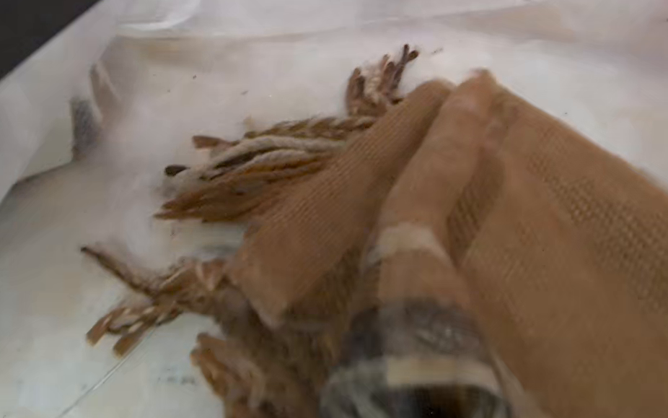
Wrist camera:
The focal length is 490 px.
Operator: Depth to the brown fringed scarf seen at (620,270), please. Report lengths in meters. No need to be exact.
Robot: 0.14 meters.
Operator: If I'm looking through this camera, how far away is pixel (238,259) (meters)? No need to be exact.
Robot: 0.13 meters.
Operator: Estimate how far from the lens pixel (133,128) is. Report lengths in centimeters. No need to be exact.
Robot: 23 centimeters.
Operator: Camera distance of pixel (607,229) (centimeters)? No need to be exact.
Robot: 15 centimeters.
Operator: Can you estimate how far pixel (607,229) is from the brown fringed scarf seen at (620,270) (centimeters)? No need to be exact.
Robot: 1 centimeter.
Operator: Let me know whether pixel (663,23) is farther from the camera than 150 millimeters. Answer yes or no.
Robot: Yes.
